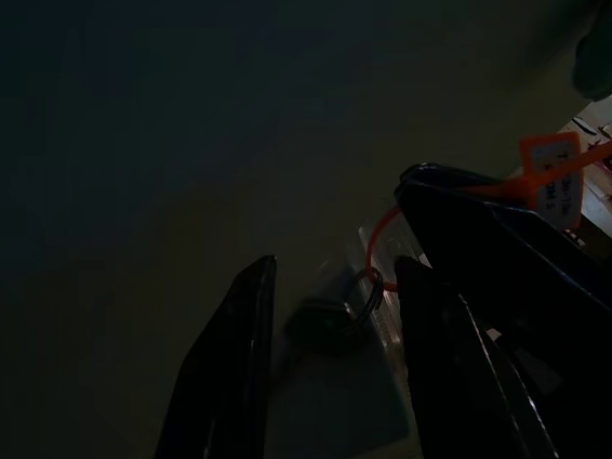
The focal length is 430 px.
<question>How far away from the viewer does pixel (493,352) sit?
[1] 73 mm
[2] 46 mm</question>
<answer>[1]</answer>
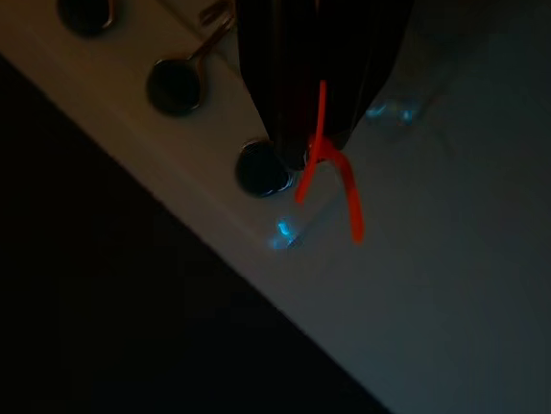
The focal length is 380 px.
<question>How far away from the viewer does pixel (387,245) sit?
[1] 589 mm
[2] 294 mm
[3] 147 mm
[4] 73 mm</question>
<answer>[3]</answer>
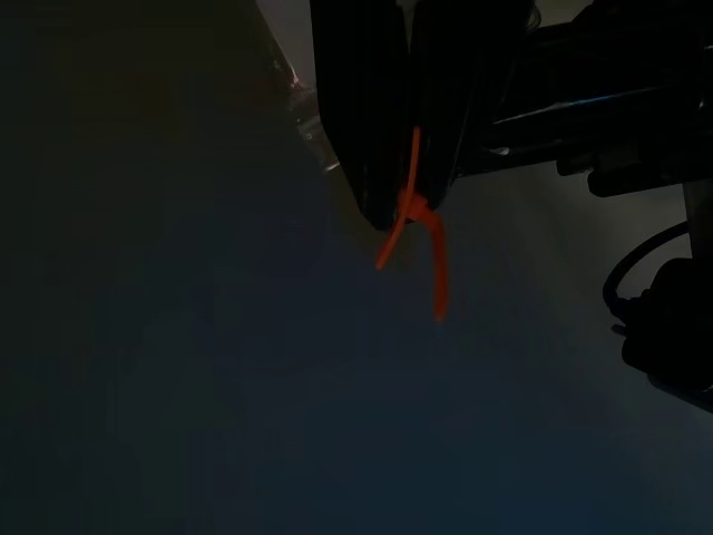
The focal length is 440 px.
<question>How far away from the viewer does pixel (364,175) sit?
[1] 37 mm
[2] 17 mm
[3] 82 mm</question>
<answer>[3]</answer>
